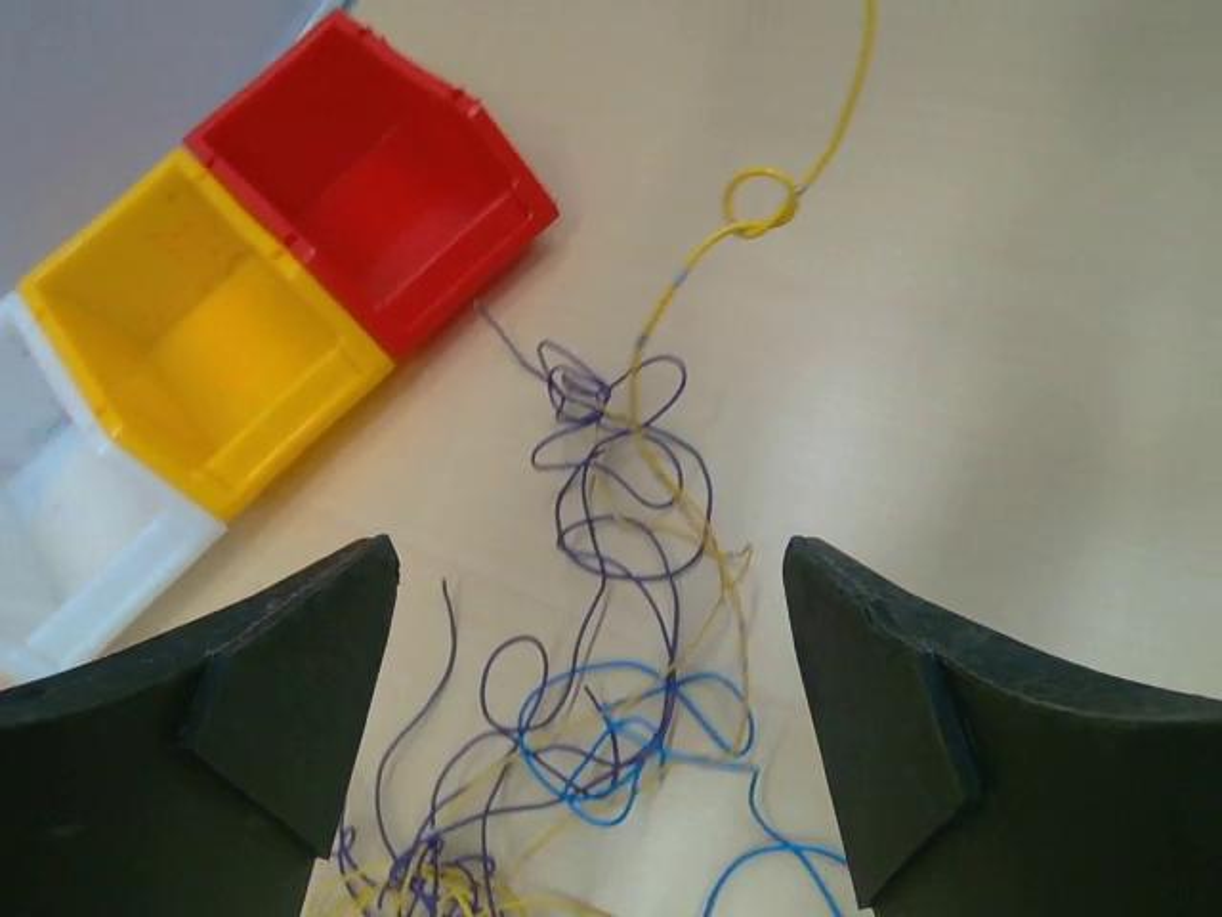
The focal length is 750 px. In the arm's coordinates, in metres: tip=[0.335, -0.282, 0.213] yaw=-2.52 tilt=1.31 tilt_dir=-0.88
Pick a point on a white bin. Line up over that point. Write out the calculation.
White bin: pixel (96, 533)
Going straight down, the gripper lands at: (719, 681)
Offset right in the picture ≈ -0.355 m
Offset up in the picture ≈ 0.094 m
Picture right, in the arm's axes = (cos(yaw), sin(yaw)) = (cos(-2.52), sin(-2.52)) = (-0.813, -0.582)
Picture up, in the arm's axes = (-sin(yaw), cos(yaw)) = (0.582, -0.813)
Move = offset right * picture right + offset up * picture up = -0.355 * (-0.813, -0.582) + 0.094 * (0.582, -0.813) = (0.343, 0.130) m
Goal = tip + move = (0.335, -0.282) + (0.343, 0.130) = (0.678, -0.152) m
Distance to move = sqrt(0.343^2 + 0.130^2) = 0.367 m
Lined up to begin with (within 0.02 m)? 0.367 >= 0.02, so no
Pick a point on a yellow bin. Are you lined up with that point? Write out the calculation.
Yellow bin: pixel (214, 358)
Going straight down, the gripper lands at: (719, 681)
Offset right in the picture ≈ -0.295 m
Offset up in the picture ≈ 0.201 m
Picture right, in the arm's axes = (cos(yaw), sin(yaw)) = (cos(-2.52), sin(-2.52)) = (-0.813, -0.582)
Picture up, in the arm's axes = (-sin(yaw), cos(yaw)) = (0.582, -0.813)
Move = offset right * picture right + offset up * picture up = -0.295 * (-0.813, -0.582) + 0.201 * (0.582, -0.813) = (0.357, 0.008) m
Goal = tip + move = (0.335, -0.282) + (0.357, 0.008) = (0.692, -0.274) m
Distance to move = sqrt(0.357^2 + 0.008^2) = 0.357 m
Lined up (within 0.02 m)? 0.357 >= 0.02, so no
